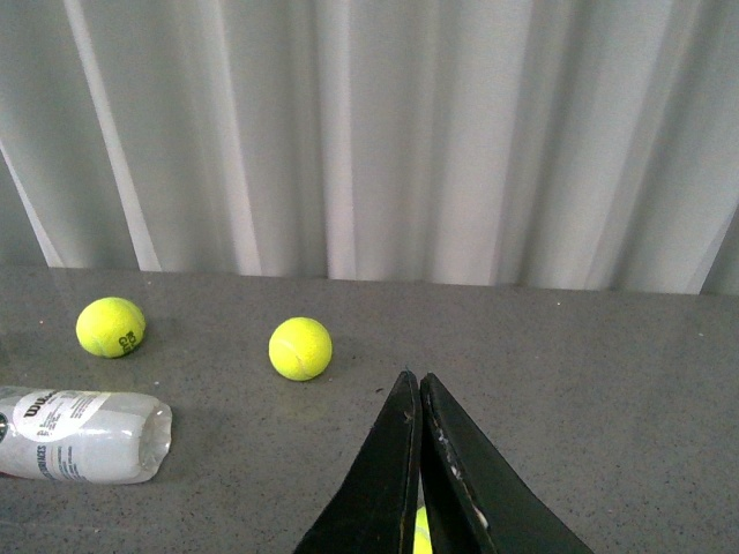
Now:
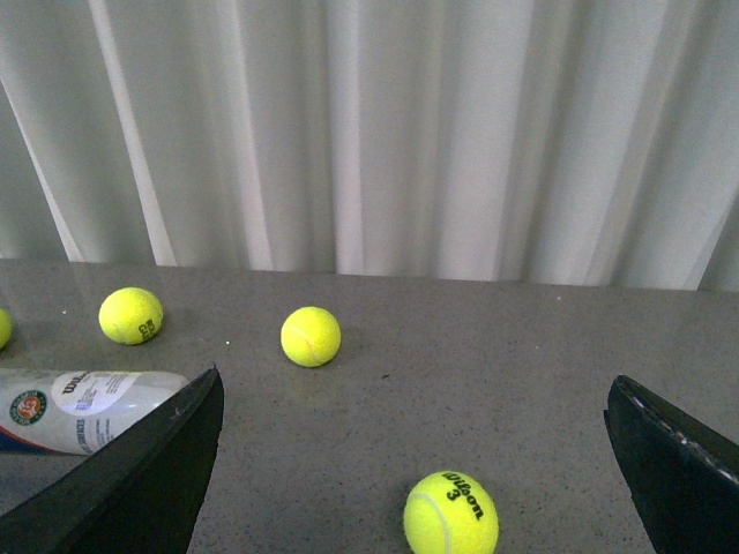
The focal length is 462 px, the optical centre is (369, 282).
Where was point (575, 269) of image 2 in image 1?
[575, 273]
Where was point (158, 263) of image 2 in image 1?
[142, 269]
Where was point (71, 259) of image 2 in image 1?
[50, 264]
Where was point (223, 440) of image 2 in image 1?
[207, 462]
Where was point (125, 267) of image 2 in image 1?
[107, 273]
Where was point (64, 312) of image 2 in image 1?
[41, 322]
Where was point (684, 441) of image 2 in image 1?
on the gripper
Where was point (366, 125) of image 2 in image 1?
[358, 125]
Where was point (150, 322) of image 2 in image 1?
[131, 334]
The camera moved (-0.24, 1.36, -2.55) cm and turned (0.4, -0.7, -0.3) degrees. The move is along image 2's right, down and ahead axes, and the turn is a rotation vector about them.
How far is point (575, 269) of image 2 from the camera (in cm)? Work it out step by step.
In image 1: (575, 273)
Lens distortion: small
Corrected for the turn = (575, 273) rotated by (-0.4, 0.7, 0.3) degrees = (582, 277)
Shift in y = 277 - 269 = 8 px, too small to triangulate
Depth ≈ 70.7 cm
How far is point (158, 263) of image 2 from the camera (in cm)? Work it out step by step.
In image 1: (142, 269)
Lens distortion: small
Corrected for the turn = (142, 269) rotated by (-0.4, 0.7, 0.3) degrees = (149, 271)
Shift in x = 149 - 158 = -9 px, too small to triangulate
Depth ≈ 74.8 cm
